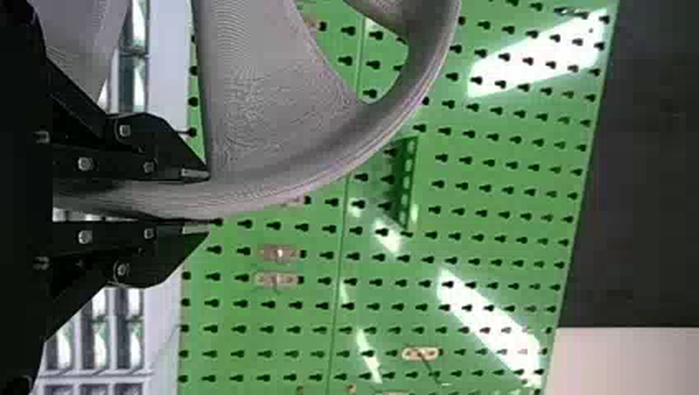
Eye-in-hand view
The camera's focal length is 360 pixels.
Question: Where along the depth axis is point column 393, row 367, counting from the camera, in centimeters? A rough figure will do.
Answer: 72 centimeters

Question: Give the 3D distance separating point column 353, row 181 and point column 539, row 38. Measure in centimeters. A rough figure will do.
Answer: 45 centimeters

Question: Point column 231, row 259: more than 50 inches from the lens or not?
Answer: Nope

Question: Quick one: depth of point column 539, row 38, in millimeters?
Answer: 665 millimeters

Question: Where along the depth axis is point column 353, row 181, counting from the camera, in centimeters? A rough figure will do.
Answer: 65 centimeters

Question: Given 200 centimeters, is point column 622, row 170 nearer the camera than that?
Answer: Yep

